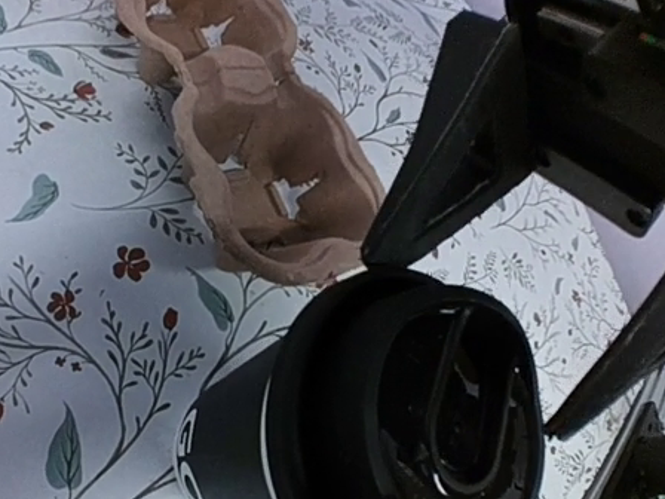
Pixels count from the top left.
Given the brown pulp carrier seen at (235, 149) and the spot at (141, 440), return the one closer to the camera.
Answer: The spot at (141, 440)
Given the spot at (440, 27) and the spot at (224, 311), return the one closer to the camera.
Answer: The spot at (224, 311)
Given the spot at (253, 5) and the spot at (207, 453), return the one closer to the camera.
Answer: The spot at (207, 453)
Given the spot at (42, 219) and the spot at (544, 284), return the one closer to the camera.
Answer: The spot at (42, 219)
